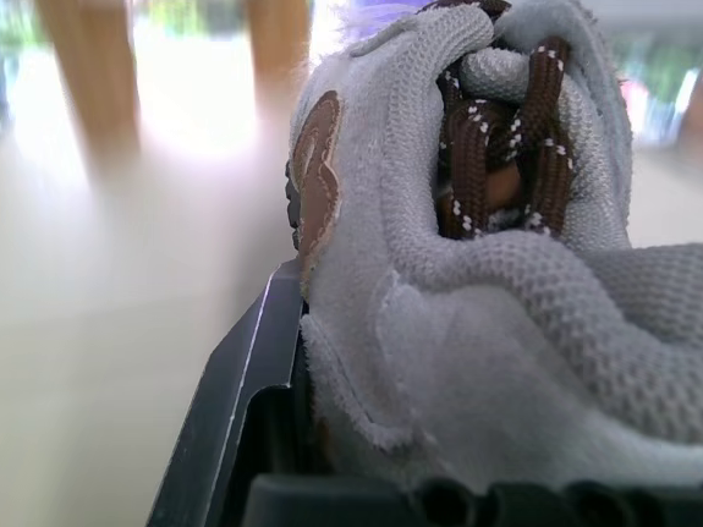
- the surface at x=411, y=202 distance from viewpoint (centimetres): 6.2
- the surface at x=294, y=347 depth (centimetres): 6.5
- the surface at x=236, y=383 depth (centimetres): 6.2
- estimated depth of the surface at x=352, y=256 (centimetres): 6.5
- the surface at x=316, y=424 depth (from camera) (centimetres): 6.5
